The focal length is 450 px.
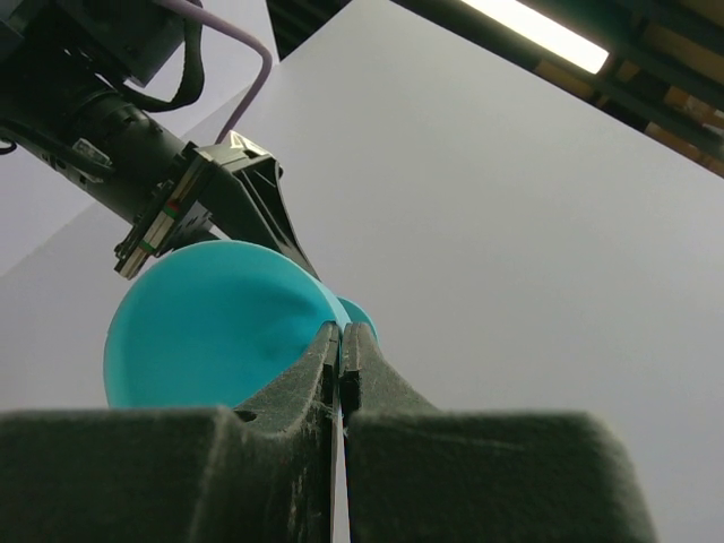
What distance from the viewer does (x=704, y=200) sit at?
73.7 cm

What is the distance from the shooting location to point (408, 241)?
719mm

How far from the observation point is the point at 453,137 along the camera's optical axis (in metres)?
0.795

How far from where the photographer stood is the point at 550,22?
5.131 ft

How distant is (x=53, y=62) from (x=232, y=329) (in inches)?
7.02

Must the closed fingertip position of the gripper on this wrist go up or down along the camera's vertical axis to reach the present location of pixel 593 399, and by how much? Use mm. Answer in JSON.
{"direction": "down", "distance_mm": 159}

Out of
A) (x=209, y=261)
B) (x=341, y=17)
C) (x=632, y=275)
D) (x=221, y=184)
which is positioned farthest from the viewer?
(x=341, y=17)

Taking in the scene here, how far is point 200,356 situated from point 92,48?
183 millimetres

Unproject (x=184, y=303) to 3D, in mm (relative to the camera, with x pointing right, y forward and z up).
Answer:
(-67, 166, -11)

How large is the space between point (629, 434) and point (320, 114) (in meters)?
0.714

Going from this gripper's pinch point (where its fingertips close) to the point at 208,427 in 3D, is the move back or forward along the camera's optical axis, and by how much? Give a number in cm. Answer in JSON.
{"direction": "back", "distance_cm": 11.5}

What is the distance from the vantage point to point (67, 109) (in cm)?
23.1

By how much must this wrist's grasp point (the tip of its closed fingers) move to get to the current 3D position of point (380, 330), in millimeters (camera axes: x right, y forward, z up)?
(32, 517, -67)

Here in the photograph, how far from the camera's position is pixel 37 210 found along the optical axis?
692 millimetres

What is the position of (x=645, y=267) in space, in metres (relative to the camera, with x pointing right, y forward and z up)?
(0.441, 0.692, 0.010)

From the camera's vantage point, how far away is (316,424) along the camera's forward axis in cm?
6.7

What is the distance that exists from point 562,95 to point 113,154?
0.823 metres

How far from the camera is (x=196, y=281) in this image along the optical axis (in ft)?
0.543

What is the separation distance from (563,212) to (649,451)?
373 mm

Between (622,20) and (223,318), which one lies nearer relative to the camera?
(223,318)

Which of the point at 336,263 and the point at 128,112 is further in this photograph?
the point at 336,263

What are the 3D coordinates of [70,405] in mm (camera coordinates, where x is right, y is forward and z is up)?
(-423, 635, -190)

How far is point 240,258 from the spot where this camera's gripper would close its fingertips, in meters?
0.050

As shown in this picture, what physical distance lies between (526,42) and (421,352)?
155.6 cm

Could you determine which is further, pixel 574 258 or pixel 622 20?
pixel 622 20

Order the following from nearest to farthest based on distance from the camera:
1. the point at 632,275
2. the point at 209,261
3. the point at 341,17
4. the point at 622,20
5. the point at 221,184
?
the point at 209,261, the point at 221,184, the point at 632,275, the point at 341,17, the point at 622,20

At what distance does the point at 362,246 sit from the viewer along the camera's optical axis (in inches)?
28.33
